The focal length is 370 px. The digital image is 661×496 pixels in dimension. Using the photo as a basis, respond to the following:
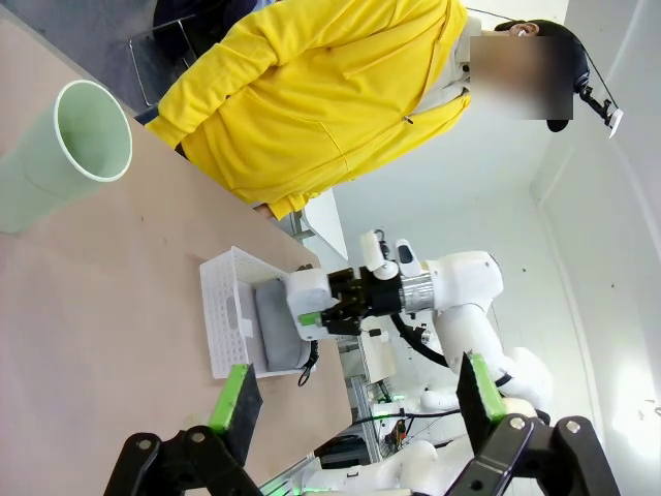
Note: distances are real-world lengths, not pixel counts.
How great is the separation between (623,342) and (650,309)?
52.2 centimetres

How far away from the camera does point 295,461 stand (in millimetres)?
706

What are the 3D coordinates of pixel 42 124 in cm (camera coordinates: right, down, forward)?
(-21.5, -10.4, 19.7)

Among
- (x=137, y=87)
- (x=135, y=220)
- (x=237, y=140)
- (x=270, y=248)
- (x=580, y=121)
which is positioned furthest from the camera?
(x=580, y=121)

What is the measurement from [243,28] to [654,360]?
293.6cm

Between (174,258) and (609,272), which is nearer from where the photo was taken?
(174,258)

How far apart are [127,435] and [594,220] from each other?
323.1 cm

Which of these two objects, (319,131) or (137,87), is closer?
(319,131)

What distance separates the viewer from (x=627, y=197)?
198.0cm

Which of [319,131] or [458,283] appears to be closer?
[458,283]

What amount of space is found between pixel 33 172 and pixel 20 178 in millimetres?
23

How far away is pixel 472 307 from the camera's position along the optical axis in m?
0.58

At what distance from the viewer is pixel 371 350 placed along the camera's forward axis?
7.442ft

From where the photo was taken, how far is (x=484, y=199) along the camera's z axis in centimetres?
381.4

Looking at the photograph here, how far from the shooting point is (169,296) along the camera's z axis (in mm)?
513

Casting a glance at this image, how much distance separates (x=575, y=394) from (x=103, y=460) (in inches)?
151.02

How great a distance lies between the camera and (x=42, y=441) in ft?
0.80

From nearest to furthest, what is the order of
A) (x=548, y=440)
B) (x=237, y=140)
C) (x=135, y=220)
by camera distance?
(x=548, y=440) → (x=135, y=220) → (x=237, y=140)

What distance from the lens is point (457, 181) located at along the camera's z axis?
3.48 metres

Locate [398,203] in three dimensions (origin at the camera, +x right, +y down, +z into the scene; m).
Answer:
(0.612, -0.645, 3.718)

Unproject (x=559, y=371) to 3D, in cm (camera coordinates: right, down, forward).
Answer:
(215.0, 101.9, 309.2)

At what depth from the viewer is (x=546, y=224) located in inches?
137.63

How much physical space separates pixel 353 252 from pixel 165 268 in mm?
3681
